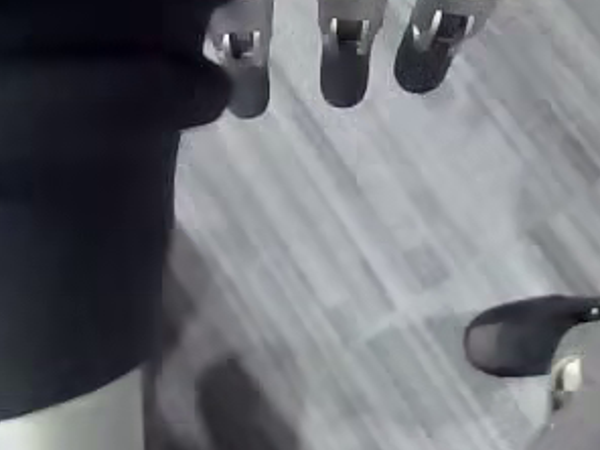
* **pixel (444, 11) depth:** 165 millimetres
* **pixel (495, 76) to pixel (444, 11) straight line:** 464 millimetres
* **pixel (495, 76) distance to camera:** 596 millimetres
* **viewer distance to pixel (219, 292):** 645 millimetres
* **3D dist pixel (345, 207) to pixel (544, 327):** 215 millimetres
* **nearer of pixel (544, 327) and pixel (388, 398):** Pixel (544, 327)
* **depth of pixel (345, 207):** 622 millimetres
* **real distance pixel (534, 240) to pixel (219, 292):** 317 millimetres
